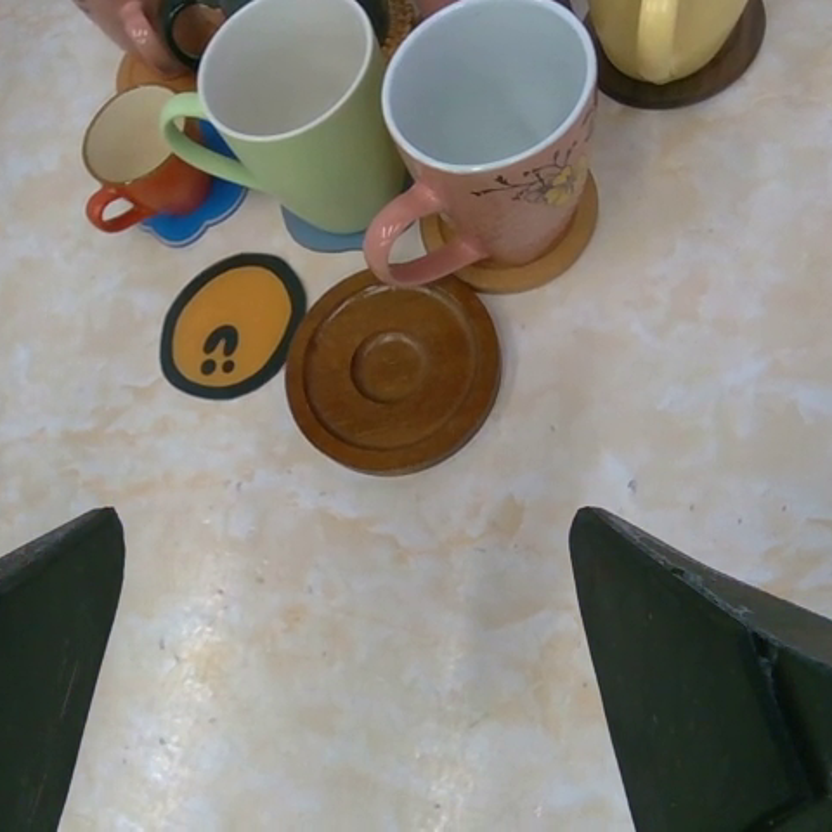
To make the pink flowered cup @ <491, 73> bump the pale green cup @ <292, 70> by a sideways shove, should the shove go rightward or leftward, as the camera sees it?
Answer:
leftward
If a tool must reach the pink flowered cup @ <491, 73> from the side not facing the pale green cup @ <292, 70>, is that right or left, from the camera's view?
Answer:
right
